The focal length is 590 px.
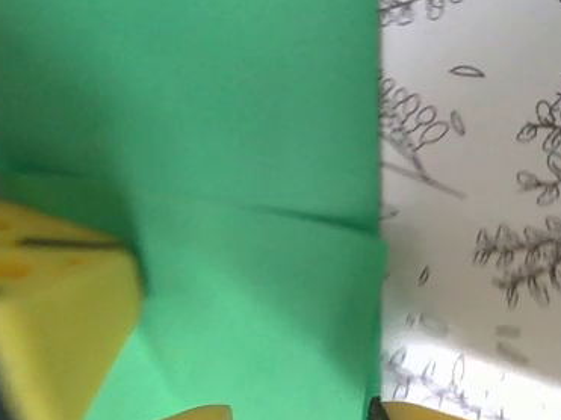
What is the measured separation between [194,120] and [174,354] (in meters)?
0.06

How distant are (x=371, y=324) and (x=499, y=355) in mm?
23

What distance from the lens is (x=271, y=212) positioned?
112 millimetres

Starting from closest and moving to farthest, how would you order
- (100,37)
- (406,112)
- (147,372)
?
1. (406,112)
2. (100,37)
3. (147,372)

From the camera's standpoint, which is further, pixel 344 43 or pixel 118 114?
pixel 118 114

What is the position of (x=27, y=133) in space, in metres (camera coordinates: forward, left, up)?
(0.132, 0.056, 0.017)

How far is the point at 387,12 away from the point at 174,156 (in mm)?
50

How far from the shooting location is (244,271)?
11.8 centimetres

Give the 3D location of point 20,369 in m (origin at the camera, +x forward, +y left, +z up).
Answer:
(0.097, 0.042, -0.026)

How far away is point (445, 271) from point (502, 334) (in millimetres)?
15

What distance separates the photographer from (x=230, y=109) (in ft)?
0.36

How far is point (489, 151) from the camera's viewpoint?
0.09 m

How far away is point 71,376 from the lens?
10.8 centimetres

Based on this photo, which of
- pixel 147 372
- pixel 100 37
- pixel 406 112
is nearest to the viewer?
pixel 406 112

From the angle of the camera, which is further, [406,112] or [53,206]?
[53,206]

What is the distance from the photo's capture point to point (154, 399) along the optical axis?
0.14 metres

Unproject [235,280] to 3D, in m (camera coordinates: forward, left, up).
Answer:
(0.120, 0.009, -0.014)

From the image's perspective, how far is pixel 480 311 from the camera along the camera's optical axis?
101 millimetres

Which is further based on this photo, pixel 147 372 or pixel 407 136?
pixel 147 372

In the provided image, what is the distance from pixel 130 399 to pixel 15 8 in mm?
94

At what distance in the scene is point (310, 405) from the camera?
121 millimetres

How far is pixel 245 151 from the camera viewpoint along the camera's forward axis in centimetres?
11.0

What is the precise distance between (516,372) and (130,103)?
3.46 inches
